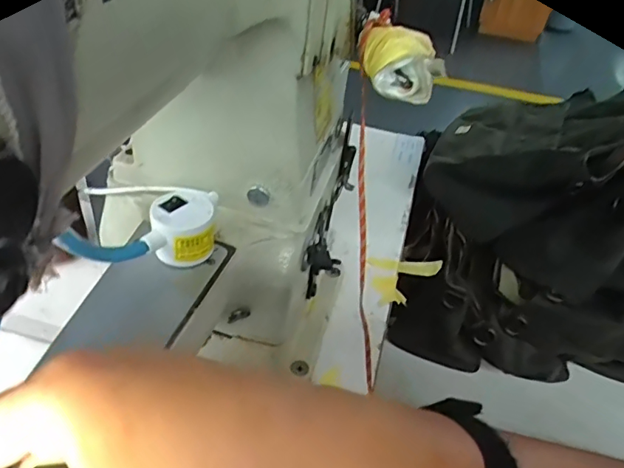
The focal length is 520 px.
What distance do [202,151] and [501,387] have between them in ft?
1.846

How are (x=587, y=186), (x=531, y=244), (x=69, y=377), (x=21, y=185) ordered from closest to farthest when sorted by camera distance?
1. (x=21, y=185)
2. (x=69, y=377)
3. (x=587, y=186)
4. (x=531, y=244)

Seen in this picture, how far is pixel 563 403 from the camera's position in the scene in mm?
714

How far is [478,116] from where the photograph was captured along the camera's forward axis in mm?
697

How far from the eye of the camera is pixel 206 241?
11.98 inches

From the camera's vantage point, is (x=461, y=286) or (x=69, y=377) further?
(x=461, y=286)

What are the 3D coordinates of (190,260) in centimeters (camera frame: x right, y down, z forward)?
(-7.2, 1.5, 30.7)

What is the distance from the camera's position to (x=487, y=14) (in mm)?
2426

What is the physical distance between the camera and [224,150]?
32.7 cm

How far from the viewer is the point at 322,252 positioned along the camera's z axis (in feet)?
1.243

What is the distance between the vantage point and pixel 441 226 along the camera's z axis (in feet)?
2.016

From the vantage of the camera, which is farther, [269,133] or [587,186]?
[587,186]

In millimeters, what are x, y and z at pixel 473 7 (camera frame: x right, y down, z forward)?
(724, -1013, 2324)

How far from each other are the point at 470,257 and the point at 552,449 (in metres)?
0.371

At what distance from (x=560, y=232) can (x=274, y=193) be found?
37.9 centimetres

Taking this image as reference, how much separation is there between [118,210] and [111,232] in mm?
17

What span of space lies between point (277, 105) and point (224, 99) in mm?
34

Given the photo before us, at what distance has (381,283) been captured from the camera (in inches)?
21.16

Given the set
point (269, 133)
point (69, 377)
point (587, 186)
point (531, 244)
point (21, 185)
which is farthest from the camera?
point (531, 244)

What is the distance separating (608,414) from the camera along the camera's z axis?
700mm

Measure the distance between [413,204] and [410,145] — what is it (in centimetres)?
12.8

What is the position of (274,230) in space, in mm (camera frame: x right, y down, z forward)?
(-25, -2, 342)

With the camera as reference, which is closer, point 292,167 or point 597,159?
point 292,167
